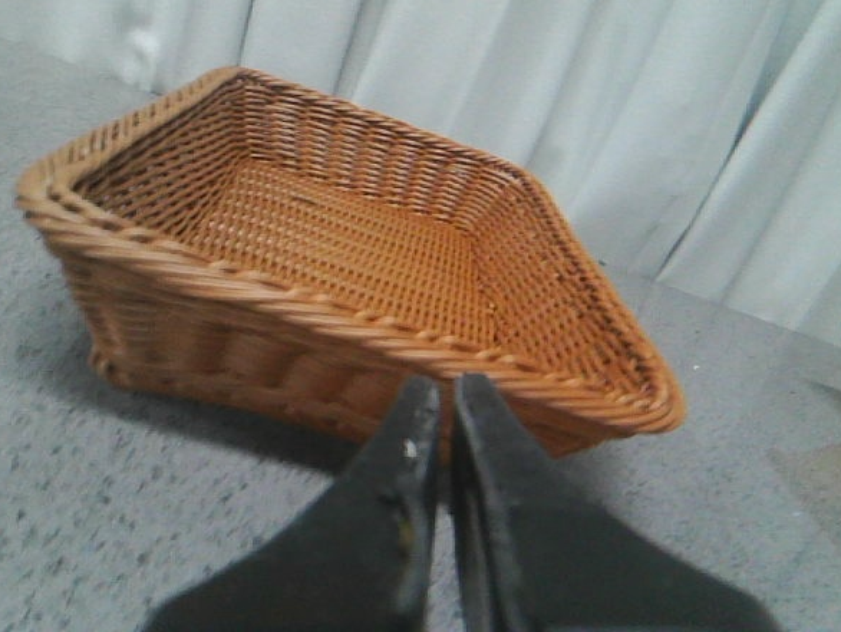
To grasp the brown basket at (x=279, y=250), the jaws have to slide left.
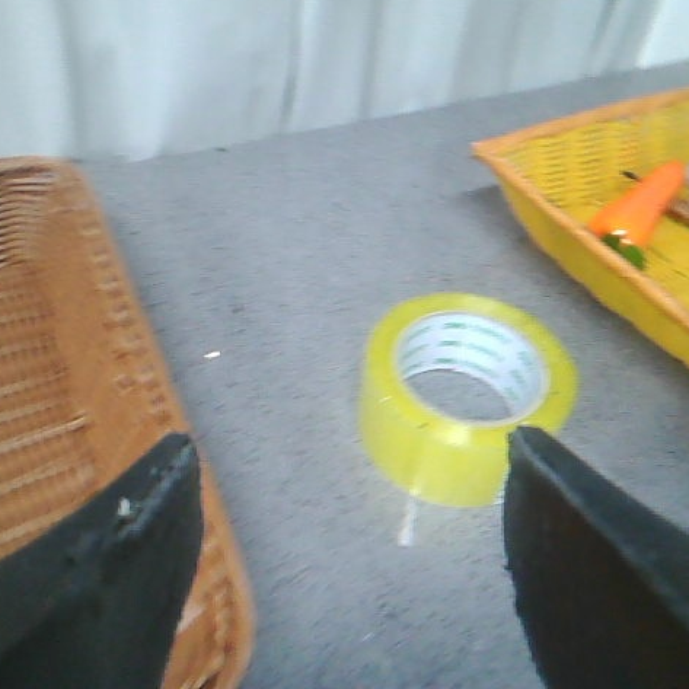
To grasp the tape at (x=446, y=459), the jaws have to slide right.
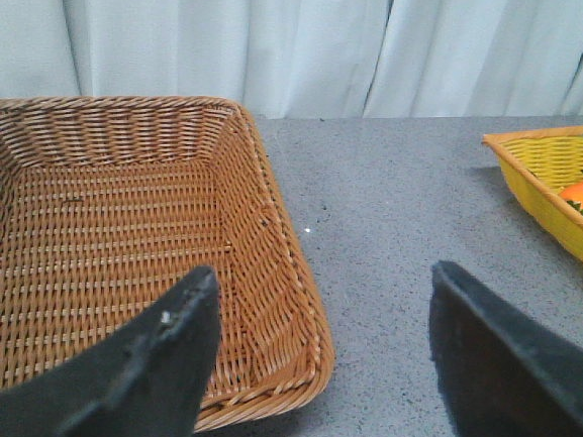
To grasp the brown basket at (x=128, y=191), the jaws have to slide left.
